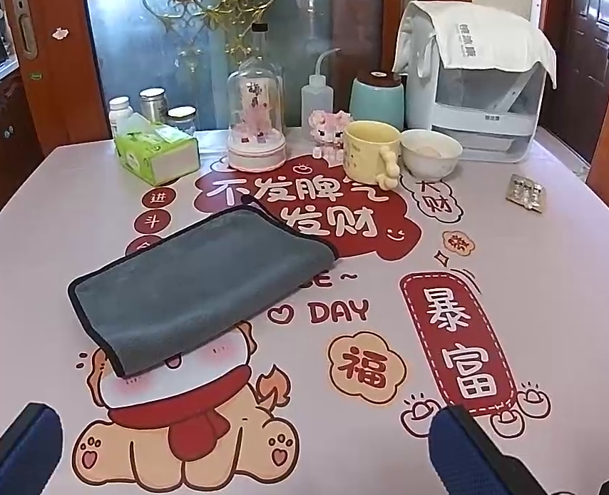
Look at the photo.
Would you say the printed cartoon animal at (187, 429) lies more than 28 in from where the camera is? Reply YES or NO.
NO
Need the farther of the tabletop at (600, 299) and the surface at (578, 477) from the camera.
Looks like the tabletop at (600, 299).
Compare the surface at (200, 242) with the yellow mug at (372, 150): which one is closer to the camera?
That would be the surface at (200, 242).
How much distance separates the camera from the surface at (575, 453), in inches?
13.9 in, roughly.
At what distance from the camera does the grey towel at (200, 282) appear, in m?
It's 0.513 m away.
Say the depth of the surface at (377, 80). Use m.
Maybe 0.798 m.
